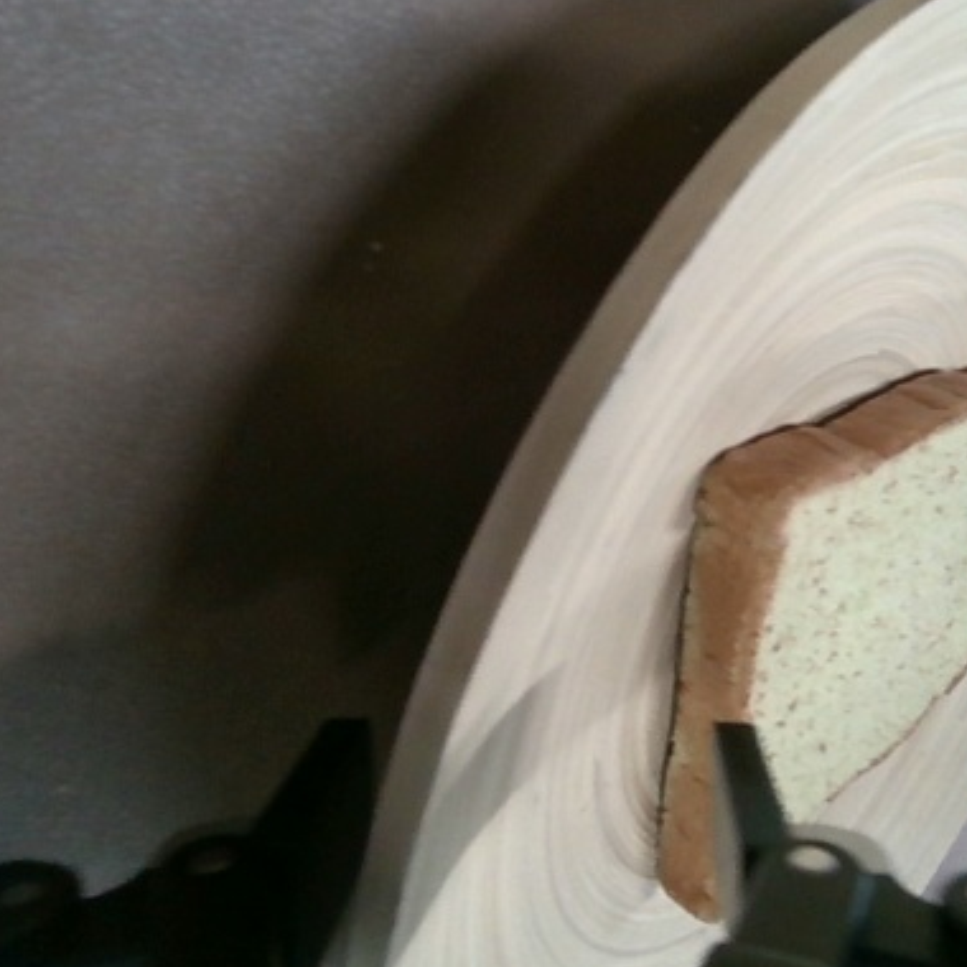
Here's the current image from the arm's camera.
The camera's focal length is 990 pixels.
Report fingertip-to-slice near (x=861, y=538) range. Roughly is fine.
88 mm.
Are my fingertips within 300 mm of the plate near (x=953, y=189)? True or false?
True.
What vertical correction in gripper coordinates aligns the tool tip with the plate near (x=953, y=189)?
110 mm up.
